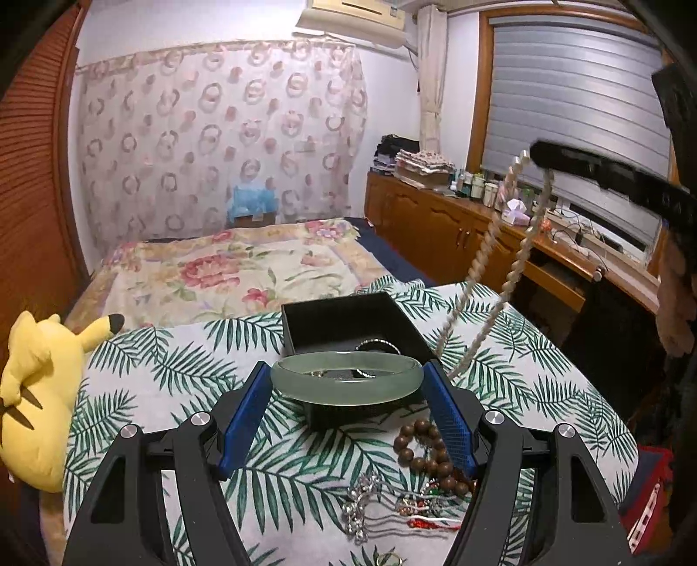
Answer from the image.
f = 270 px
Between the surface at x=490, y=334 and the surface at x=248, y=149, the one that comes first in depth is the surface at x=490, y=334.
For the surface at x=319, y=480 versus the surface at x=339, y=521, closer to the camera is the surface at x=339, y=521.
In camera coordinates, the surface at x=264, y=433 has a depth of 8.5 inches.
